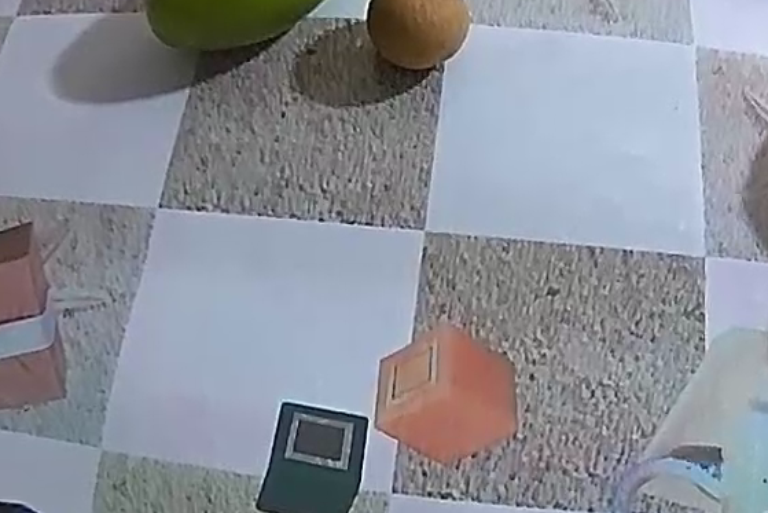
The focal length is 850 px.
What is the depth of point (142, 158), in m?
0.212
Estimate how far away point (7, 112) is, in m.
0.222
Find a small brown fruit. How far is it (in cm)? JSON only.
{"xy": [418, 17], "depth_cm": 19.7}
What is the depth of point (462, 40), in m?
0.206
